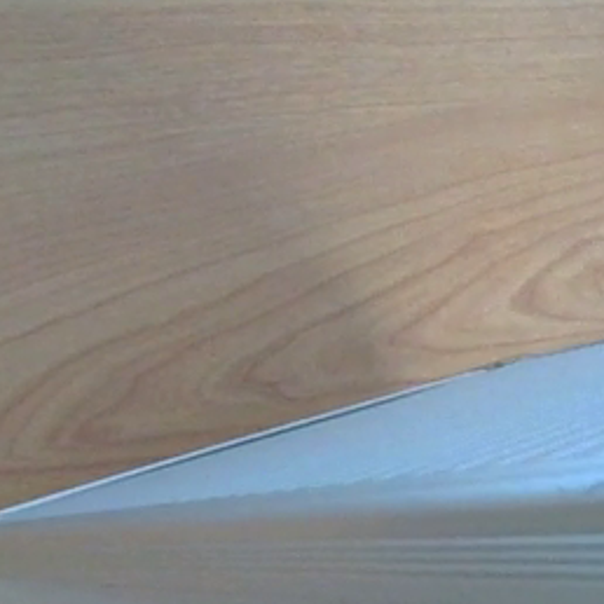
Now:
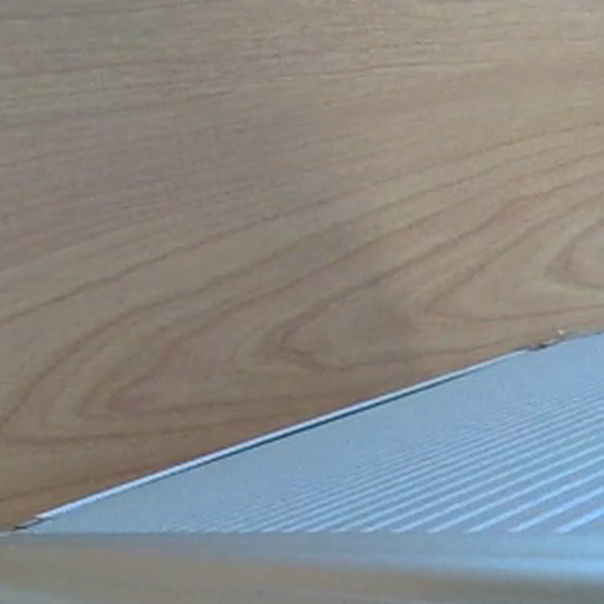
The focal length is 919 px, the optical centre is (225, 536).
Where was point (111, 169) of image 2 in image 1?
[79, 208]
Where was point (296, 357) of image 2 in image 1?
[261, 388]
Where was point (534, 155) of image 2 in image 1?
[498, 191]
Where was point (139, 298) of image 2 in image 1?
[106, 332]
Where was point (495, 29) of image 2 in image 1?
[458, 70]
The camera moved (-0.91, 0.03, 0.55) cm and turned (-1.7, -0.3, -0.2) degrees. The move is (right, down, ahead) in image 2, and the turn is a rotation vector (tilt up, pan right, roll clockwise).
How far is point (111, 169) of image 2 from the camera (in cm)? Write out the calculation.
In image 1: (79, 208)
Lens distortion: small
Without the rotation = (79, 208) rotated by (1.7, 0.3, 0.2) degrees = (84, 177)
Disparity in x = 84 - 111 = -27 px
Pixels from centre = 84 - 225 = -141 px
Depth = (focal length · move right - pixels from centre · move ahead) / disparity = (919 · (-0.91) - (-141) · 0.55) / (-27) = (-836.29 - (-77.55)) / (-27) = -758.74 / (-27) = 28.1 cm
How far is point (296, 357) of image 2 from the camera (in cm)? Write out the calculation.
In image 1: (261, 388)
Lens distortion: small
Without the rotation = (261, 388) rotated by (1.7, 0.3, 0.2) degrees = (267, 360)
Disparity in x = 267 - 296 = -29 px
Pixels from centre = 267 - 225 = 42 px
Depth = (focal length · move right - pixels from centre · move ahead) / disparity = (919 · (-0.91) - 42 · 0.55) / (-29) = (-836.29 - 23.1) / (-29) = -859.39 / (-29) = 29.6 cm
